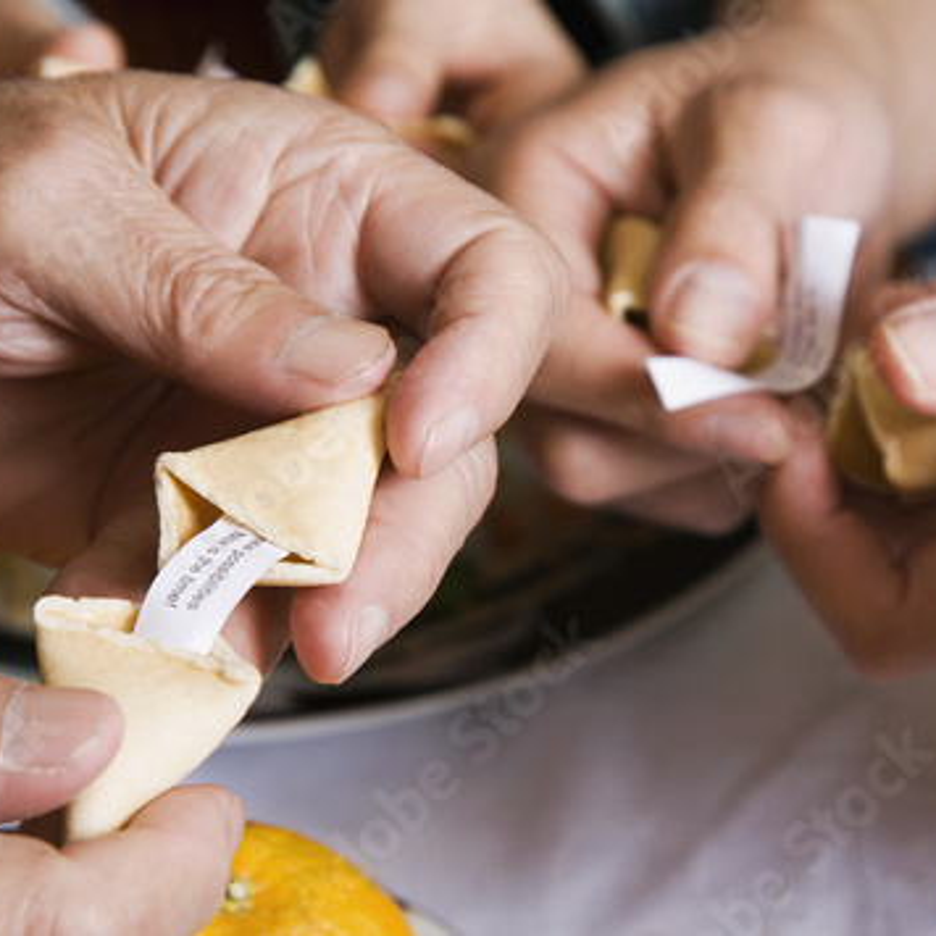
How far is the white paper strip seen at (795, 322) from me, looking through this camera? Round it.
33 cm.

Give me the depth of the spot at (611, 369). Round it.
33 cm.

How far is the spot at (847, 435) from where the picture was taken? Round it.
33 cm.

Please compare the spot at (140, 705) and the spot at (716, 661) and say which is nearer to the camera.
The spot at (140, 705).

